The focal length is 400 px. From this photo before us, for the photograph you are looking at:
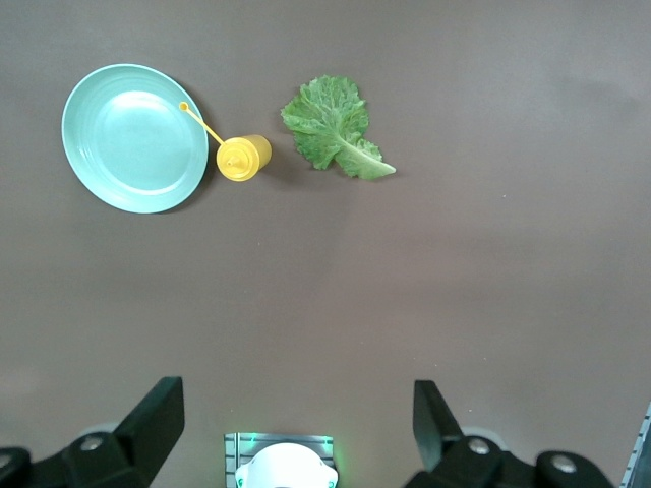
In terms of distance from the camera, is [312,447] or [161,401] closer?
[161,401]

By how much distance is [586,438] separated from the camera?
726 mm

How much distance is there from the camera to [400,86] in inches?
21.59

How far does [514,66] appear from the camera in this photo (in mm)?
543

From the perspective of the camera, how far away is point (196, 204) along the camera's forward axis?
0.590 meters

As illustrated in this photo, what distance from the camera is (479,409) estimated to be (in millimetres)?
703

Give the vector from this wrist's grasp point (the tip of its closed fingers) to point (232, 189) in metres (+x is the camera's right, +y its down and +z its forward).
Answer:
(-0.131, -0.143, 0.421)

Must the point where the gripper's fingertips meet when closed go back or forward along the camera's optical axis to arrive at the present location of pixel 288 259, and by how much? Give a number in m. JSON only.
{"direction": "forward", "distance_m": 0.453}

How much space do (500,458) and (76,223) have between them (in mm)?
659

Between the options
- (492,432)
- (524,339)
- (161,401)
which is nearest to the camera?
(161,401)

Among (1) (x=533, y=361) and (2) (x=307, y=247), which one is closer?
(2) (x=307, y=247)

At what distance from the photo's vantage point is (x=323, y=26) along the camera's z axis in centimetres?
52.5

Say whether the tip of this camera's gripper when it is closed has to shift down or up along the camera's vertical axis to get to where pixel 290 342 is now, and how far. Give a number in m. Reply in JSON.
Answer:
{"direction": "down", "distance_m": 0.101}

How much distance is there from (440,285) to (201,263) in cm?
38.2

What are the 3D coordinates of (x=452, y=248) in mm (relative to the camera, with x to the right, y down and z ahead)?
(194, 4, 617)

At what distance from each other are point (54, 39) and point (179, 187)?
24.9 centimetres

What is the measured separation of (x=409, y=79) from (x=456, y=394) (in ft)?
1.736

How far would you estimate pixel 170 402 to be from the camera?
0.138 metres

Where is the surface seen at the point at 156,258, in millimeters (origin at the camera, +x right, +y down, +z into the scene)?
(-269, 20, 613)

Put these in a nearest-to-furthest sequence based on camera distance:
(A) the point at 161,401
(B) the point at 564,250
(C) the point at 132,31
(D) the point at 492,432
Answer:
(A) the point at 161,401, (C) the point at 132,31, (B) the point at 564,250, (D) the point at 492,432

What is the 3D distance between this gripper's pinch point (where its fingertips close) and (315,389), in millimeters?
556

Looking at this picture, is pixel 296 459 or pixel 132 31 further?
pixel 296 459

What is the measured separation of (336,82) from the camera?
53.8cm

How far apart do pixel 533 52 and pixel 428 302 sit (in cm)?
39.3

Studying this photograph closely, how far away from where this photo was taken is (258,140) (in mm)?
517

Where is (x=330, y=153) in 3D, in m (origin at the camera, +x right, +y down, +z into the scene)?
(0.003, -0.130, 0.553)

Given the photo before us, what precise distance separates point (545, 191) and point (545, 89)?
14.6 cm
